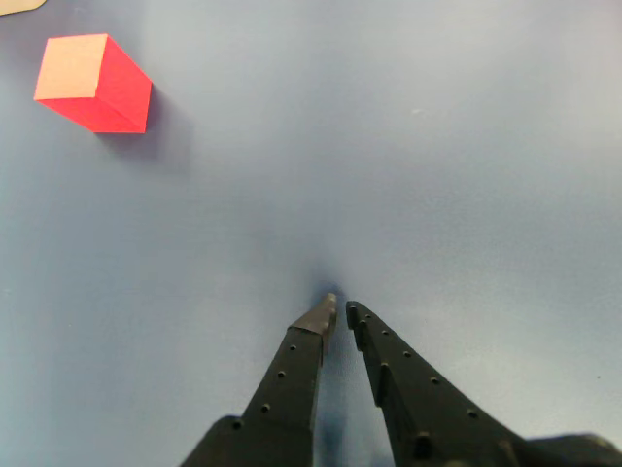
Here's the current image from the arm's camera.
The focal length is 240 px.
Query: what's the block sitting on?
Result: a smooth grey surface
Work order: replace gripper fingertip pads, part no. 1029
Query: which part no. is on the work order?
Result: 1029
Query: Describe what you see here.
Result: A black two-finger gripper points over a smooth blue-grey surface with a red block at upper left and the edge of a tan object in the corner.
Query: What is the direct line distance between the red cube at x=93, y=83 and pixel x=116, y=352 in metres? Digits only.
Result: 0.150
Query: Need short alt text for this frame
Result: Gripper and red block on grey surface
